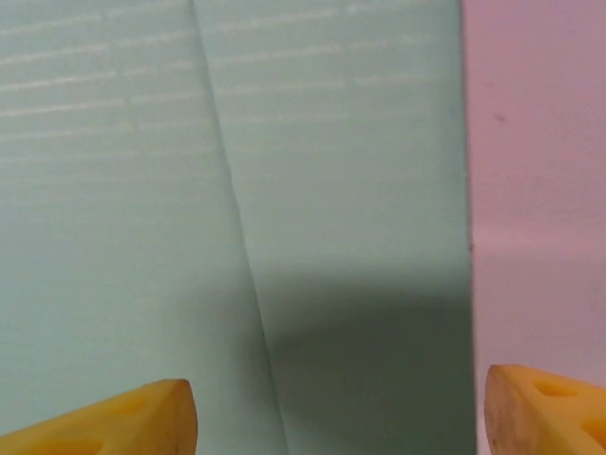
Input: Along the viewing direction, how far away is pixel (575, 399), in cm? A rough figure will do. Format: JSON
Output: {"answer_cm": 7}
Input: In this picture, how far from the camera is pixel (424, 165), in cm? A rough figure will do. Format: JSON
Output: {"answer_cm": 10}
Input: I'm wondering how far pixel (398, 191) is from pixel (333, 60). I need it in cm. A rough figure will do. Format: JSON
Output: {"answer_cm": 3}
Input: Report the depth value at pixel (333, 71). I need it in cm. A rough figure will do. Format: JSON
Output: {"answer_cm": 10}
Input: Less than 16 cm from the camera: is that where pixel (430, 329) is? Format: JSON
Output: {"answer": true}
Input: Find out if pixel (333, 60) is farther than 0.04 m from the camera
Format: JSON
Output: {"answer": true}
